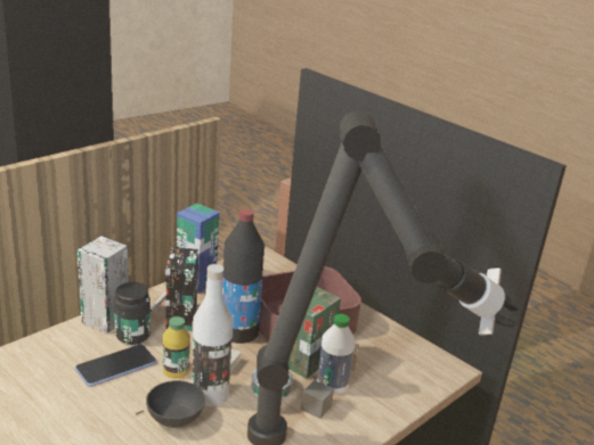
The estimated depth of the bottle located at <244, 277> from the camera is 1.66 metres.
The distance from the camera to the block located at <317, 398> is 1.53 metres.
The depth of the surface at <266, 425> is 1.45 metres.
